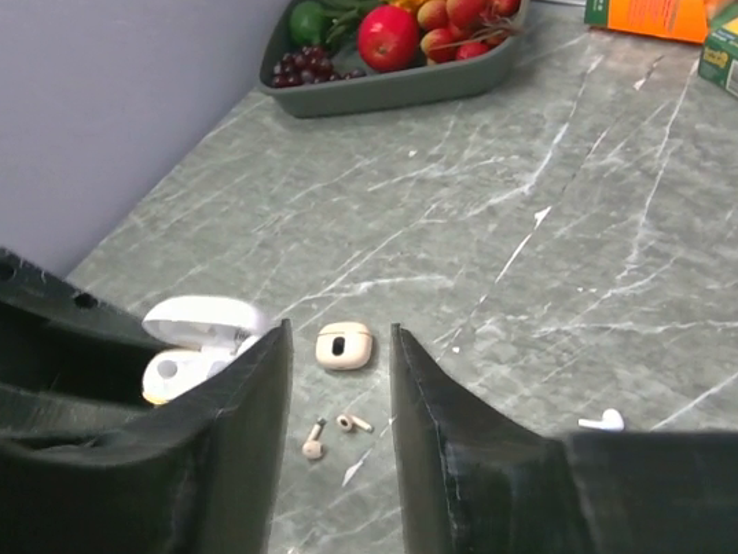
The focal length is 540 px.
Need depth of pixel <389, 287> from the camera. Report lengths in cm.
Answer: Maybe 54.5 centimetres.
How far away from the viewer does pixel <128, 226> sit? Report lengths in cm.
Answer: Somewhere near 74.1 centimetres.
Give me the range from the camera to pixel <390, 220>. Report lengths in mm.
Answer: It's roughly 592 millimetres from the lens.
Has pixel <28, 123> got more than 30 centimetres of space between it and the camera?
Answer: yep
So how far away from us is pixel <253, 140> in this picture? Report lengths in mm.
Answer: It's 749 millimetres away.
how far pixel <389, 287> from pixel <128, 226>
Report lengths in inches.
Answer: Best guess: 16.3 inches.
